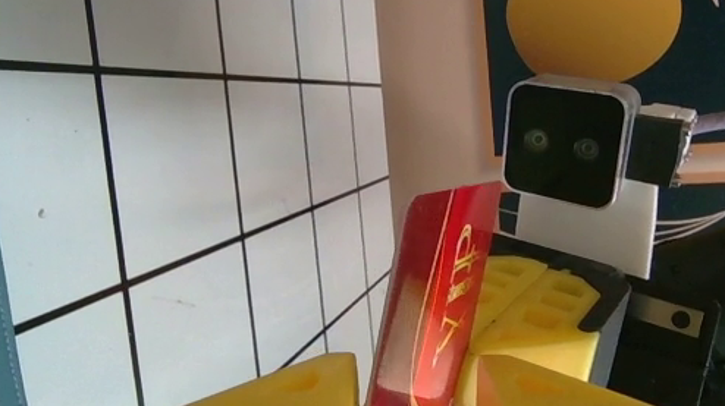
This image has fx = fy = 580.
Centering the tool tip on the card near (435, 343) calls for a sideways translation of 0.003 metres to the right.
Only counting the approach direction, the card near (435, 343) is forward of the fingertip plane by 0.014 metres.
